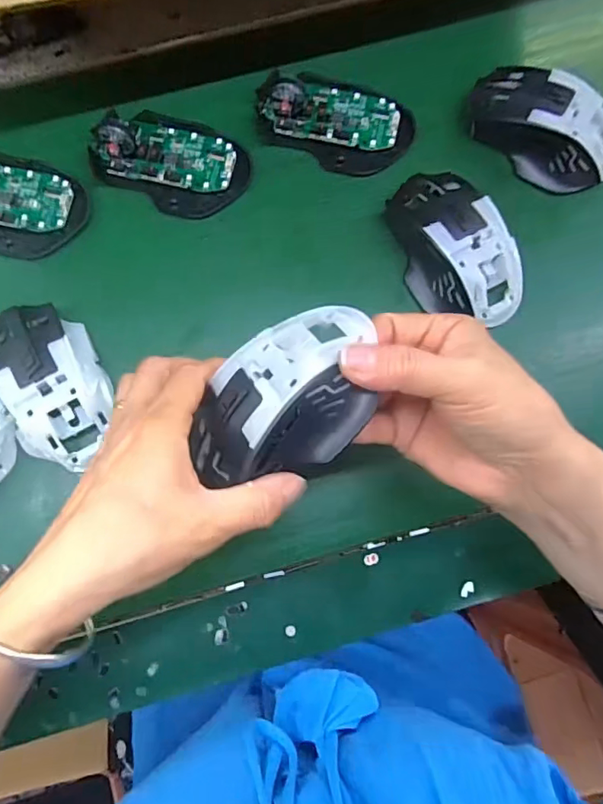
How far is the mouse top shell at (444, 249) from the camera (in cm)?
35.3
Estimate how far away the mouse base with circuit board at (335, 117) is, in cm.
38.2
